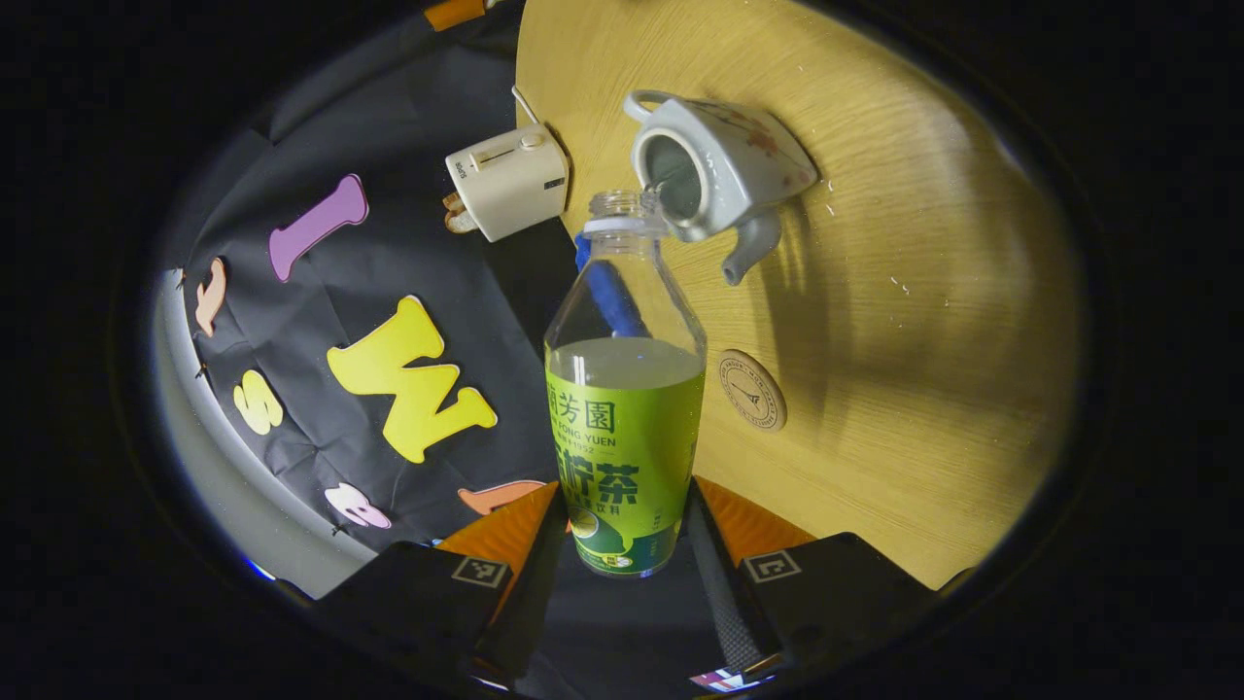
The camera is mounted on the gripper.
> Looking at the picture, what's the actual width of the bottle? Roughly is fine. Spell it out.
fifty-one millimetres
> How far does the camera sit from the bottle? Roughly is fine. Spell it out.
ninety-three millimetres
